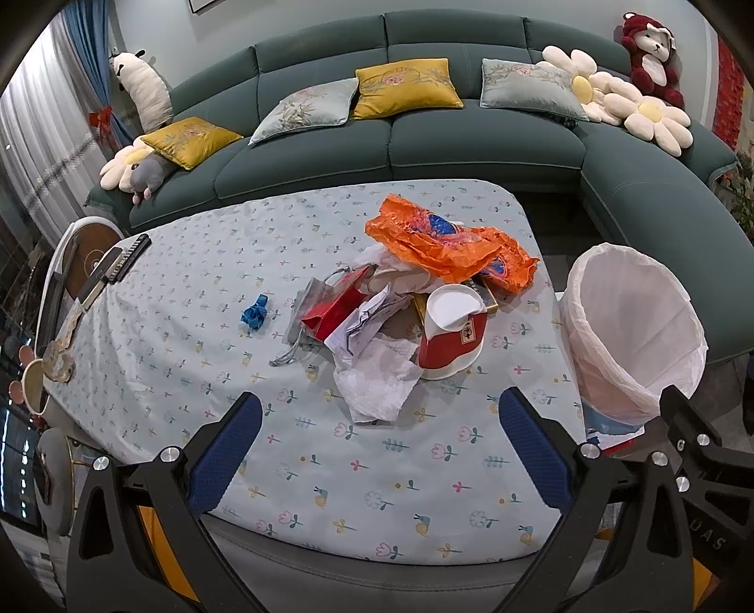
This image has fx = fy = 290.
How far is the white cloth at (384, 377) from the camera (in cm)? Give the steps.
Actual size: about 7.7 cm
Edge pixels: (343, 397), (414, 364)
Apparent size = sqrt((414 - 343)^2 + (397 - 364)^2) = 78 px
Distance = focal length * actual size / apparent size = 290 * 7.7 / 78 = 28.6 cm
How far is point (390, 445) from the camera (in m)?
0.254
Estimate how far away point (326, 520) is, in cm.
21.3
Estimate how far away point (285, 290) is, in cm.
40.4
